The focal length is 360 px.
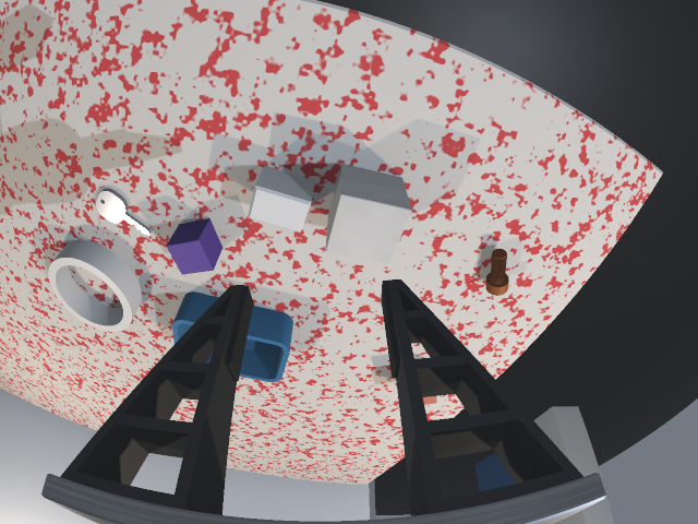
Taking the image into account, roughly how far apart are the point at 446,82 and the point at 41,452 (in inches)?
36.05

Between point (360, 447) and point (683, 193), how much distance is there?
1.365 m

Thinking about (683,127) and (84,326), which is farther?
(683,127)

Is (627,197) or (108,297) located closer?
(627,197)

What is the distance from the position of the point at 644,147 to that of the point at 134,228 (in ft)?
4.076

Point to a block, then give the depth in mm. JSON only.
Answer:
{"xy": [366, 214], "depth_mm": 190}

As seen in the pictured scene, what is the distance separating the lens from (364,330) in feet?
1.032

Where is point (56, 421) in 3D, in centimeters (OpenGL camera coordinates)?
(-64.4, -35.2, -53.7)

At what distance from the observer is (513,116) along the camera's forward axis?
0.189m

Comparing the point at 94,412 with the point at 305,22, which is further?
the point at 94,412

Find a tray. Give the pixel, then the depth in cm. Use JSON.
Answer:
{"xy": [260, 330], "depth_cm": 27.7}

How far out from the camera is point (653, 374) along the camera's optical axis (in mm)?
1743

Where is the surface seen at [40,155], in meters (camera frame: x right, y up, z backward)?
(-0.238, 0.082, -0.193)

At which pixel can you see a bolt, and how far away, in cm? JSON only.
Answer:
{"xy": [497, 274], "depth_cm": 25.3}

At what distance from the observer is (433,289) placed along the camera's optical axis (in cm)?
28.2

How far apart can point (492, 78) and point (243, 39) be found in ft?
0.464

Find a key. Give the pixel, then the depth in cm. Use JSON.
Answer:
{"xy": [117, 210], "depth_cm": 22.5}

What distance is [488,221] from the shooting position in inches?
9.42

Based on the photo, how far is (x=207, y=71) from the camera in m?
0.172

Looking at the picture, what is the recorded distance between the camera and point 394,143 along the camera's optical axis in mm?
204

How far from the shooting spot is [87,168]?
8.06 inches
